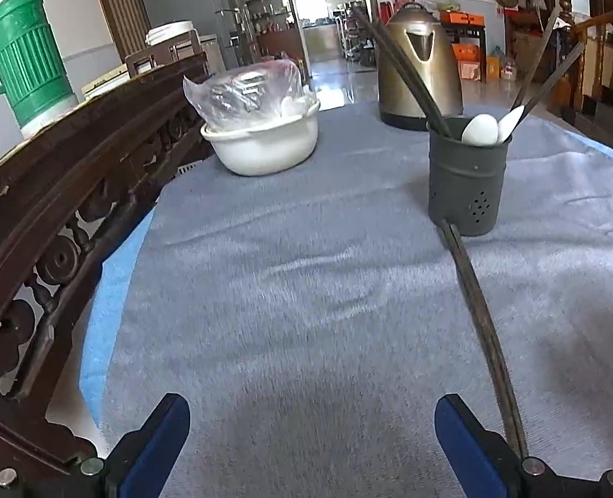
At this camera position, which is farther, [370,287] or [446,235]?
[446,235]

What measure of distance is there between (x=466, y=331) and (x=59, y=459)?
417mm

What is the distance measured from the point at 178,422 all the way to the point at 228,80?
41.4 centimetres

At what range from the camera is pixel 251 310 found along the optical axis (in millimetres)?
275

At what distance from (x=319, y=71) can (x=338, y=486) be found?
4.715m

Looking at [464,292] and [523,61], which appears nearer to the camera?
[464,292]

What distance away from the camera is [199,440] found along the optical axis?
7.50 inches

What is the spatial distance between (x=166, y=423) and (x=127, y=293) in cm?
28.2

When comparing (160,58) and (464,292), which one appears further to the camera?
(160,58)

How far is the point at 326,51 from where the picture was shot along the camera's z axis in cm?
401.5

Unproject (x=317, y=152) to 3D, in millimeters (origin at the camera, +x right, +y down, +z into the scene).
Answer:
(16, -152, 505)

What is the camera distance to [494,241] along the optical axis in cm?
28.8

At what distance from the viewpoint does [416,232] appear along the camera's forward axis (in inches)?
12.51

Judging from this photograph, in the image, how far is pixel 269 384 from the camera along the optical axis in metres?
0.217

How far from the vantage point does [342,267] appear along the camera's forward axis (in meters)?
0.295

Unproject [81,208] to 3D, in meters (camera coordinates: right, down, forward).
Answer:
(-0.289, -0.065, 0.358)

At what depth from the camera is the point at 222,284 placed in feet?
1.005

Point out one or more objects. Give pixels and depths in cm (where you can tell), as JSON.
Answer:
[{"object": "green thermos", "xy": [26, 64]}, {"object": "white bowl", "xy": [262, 145], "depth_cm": 43.0}, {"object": "metal kettle", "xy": [416, 69]}, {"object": "carved dark wooden rail", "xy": [21, 216]}, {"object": "dark grey utensil holder", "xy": [467, 178], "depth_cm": 26.2}]
